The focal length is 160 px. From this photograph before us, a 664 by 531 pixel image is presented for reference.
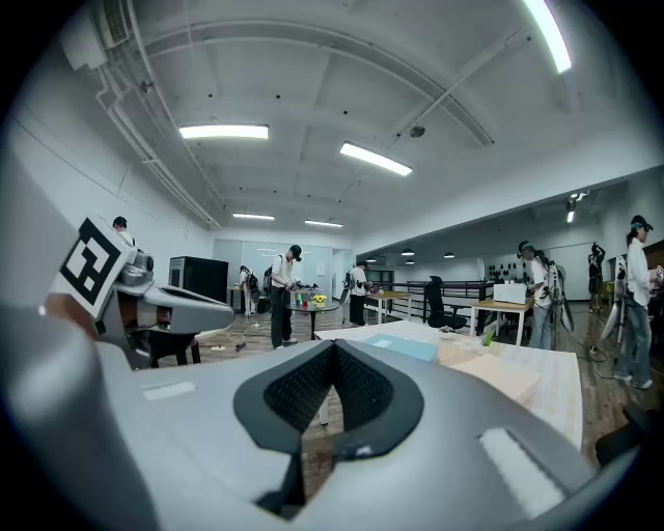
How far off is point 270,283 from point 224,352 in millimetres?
1218

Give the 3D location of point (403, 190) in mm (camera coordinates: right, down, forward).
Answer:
(1790, -1927, 3718)

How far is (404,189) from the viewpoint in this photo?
3679mm

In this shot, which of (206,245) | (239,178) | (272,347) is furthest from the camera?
(206,245)

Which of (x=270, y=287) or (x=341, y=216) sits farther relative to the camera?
(x=341, y=216)

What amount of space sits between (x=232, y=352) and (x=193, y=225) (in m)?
3.840

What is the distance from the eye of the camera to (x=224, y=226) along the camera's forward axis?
4.623m

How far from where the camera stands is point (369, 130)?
2201 mm

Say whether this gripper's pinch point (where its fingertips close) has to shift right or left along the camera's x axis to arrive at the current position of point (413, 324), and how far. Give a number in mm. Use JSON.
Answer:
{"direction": "right", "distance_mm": 632}

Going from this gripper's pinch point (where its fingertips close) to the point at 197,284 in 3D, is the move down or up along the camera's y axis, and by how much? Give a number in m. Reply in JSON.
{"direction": "down", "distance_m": 0.114}

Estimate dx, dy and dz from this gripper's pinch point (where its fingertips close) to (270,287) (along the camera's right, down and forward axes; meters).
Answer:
(-0.947, 0.304, 2.108)

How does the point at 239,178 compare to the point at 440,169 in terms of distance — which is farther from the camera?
the point at 239,178

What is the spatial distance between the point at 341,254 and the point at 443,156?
462.0cm

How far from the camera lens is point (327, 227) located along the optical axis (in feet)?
19.100

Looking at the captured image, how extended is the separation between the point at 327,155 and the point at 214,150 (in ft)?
7.783

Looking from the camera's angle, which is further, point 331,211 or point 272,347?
point 331,211

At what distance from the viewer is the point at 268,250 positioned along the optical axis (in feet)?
16.652

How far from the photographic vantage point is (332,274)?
593.1 centimetres

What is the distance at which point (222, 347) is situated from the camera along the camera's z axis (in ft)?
6.255

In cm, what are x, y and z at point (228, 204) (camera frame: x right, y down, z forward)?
(-347.6, -193.4, 441.3)

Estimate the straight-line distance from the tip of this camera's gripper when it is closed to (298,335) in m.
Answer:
3.014

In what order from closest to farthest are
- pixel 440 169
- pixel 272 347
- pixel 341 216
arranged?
pixel 272 347 < pixel 440 169 < pixel 341 216

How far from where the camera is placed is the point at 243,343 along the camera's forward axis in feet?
6.891

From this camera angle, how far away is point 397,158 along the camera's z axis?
2771 mm

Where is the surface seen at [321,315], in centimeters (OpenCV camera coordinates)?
(-38.9, 148.8, 434.2)

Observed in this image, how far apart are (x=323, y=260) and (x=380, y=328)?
15.670 feet

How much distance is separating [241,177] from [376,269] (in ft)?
17.673
